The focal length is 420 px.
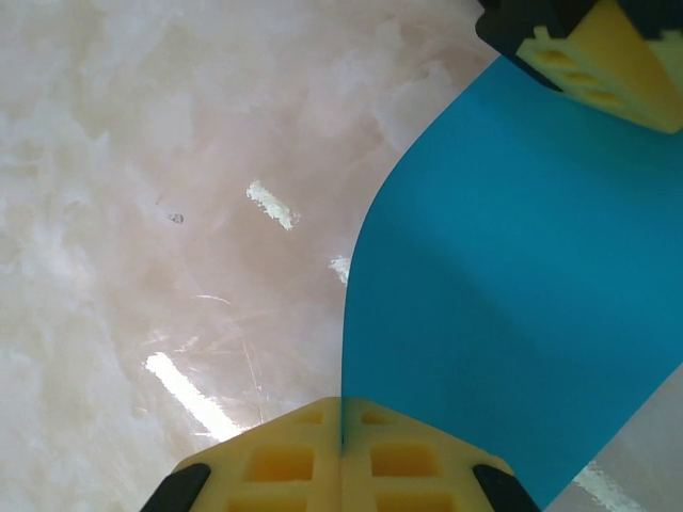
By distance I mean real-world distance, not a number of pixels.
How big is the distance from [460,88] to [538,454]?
115mm

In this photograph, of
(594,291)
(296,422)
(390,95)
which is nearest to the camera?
(296,422)

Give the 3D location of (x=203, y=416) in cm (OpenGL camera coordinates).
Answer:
(-4.5, -5.1, -13.7)

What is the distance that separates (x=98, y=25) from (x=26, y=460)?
0.536ft

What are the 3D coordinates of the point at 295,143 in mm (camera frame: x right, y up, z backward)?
(-16, 40, -143)

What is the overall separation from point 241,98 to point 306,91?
2.4 cm

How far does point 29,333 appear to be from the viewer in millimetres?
150

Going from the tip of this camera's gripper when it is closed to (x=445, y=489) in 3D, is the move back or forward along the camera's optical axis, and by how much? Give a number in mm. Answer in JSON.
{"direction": "back", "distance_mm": 36}

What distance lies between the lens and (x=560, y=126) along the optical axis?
123 millimetres

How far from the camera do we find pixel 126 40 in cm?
15.9

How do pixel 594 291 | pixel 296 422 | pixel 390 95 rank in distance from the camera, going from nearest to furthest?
pixel 296 422
pixel 594 291
pixel 390 95

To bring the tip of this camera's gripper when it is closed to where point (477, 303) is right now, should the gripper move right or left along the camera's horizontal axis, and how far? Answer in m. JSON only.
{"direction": "right", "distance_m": 0.040}

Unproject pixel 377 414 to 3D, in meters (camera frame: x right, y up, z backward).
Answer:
(0.007, -0.030, -0.081)

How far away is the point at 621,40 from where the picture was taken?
0.252 feet

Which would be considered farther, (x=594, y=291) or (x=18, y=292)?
(x=18, y=292)

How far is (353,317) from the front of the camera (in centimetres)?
13.3

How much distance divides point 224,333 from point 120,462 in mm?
56

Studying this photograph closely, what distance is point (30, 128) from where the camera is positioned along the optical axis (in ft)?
0.529

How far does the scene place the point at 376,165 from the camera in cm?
13.8

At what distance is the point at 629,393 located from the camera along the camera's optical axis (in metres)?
0.116

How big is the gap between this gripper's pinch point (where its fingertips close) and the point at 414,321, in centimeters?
4.5

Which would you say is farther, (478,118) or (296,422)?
(478,118)

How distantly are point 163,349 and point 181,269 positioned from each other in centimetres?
2.8

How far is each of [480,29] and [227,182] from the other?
0.297ft

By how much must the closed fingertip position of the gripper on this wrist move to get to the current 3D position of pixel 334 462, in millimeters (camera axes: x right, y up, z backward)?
(-2, 4, 29)

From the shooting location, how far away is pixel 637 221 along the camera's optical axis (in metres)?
0.117
